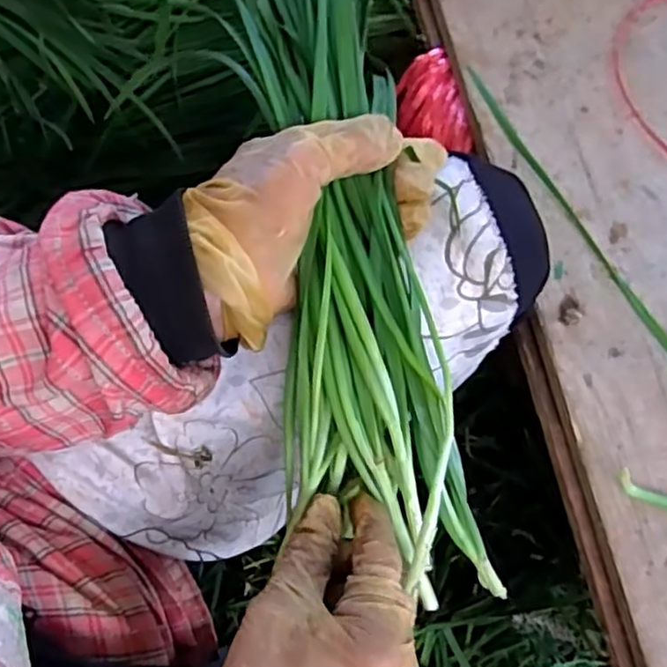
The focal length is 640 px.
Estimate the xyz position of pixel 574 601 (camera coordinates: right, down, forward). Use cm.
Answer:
(21.9, 25.0, 58.5)

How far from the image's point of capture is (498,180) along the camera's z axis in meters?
0.360

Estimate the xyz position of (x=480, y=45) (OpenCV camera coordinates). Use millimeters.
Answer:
(94, -186, 466)

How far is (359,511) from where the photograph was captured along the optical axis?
278 millimetres

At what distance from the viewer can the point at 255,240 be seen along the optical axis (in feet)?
0.859

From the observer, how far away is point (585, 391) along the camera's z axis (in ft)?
1.228

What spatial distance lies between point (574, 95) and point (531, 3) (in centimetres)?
7.7

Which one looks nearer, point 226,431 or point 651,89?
point 226,431

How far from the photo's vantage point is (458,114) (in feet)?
1.506

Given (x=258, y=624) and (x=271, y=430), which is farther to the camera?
(x=271, y=430)

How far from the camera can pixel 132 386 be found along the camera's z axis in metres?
0.263

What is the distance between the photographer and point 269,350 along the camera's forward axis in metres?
0.325

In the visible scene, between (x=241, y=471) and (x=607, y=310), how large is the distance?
0.764 feet

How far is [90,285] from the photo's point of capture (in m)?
0.247

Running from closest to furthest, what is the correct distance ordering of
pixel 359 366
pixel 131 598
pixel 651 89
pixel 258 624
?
pixel 258 624 < pixel 359 366 < pixel 131 598 < pixel 651 89

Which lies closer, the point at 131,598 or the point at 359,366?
the point at 359,366

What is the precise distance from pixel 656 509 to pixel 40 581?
1.053 feet

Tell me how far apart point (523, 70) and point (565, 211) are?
0.109m

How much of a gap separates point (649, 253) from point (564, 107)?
11.3 cm

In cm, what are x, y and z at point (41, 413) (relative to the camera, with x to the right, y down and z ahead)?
(-13.1, 3.7, 27.3)

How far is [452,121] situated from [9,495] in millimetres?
362

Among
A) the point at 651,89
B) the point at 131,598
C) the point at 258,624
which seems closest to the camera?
the point at 258,624

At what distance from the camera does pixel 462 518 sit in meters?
0.312
